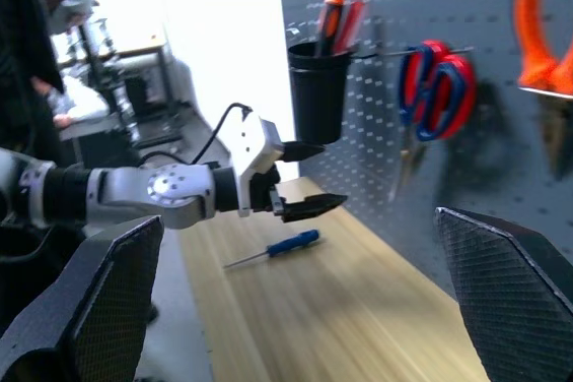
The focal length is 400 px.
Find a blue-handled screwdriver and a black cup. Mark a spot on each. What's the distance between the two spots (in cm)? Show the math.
Blue-handled screwdriver: at (304, 239), depth ≈ 61.4 cm
Black cup: at (317, 78), depth ≈ 48.4 cm
Offset in the image plane ≈ 20.6 cm
Depth offset = 61.4 − 48.4 = 13.0 cm
Distance = √(offset in the image plane² + depth offset²) = √(20.6² + 13.0²) = 24.4 cm
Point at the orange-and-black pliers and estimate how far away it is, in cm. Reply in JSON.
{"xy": [566, 78], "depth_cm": 24.1}
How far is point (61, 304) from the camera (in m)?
0.06
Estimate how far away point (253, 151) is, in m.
0.39
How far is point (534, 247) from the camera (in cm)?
7.1
